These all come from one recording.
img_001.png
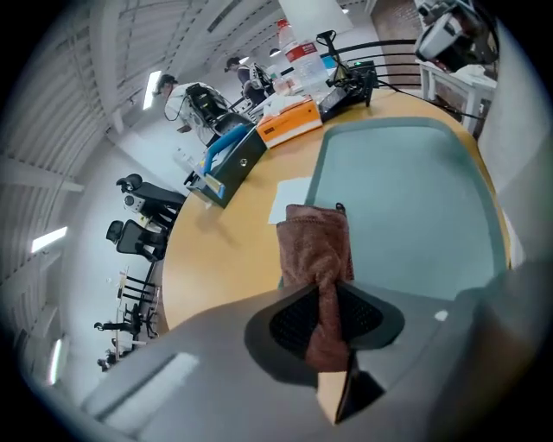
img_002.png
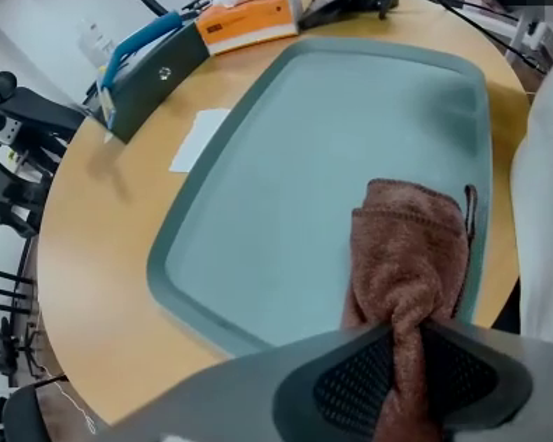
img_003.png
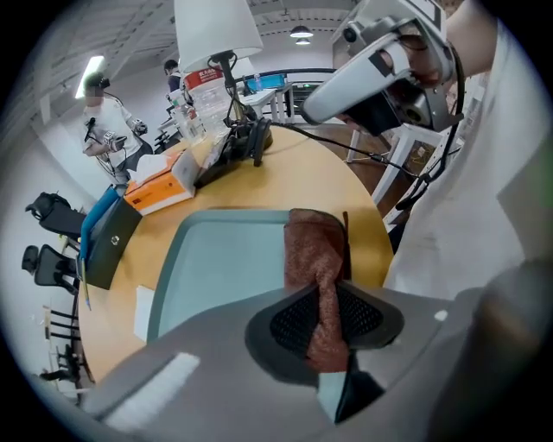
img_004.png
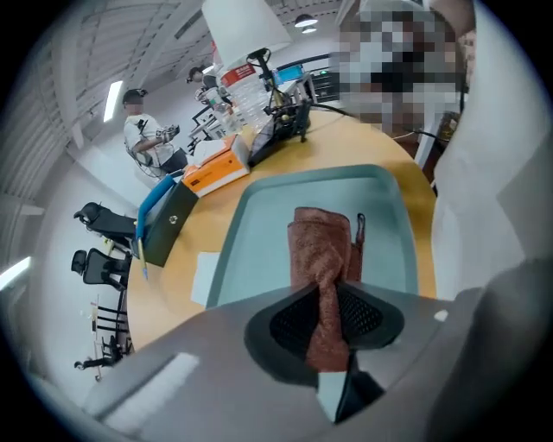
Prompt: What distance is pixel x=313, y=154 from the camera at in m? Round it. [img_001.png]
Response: ~0.24 metres

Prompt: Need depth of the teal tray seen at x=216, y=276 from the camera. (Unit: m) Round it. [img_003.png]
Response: ~0.15 metres

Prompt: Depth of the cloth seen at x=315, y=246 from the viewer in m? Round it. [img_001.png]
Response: ~0.13 metres

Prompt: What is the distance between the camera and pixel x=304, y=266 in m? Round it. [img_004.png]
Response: ~0.12 metres

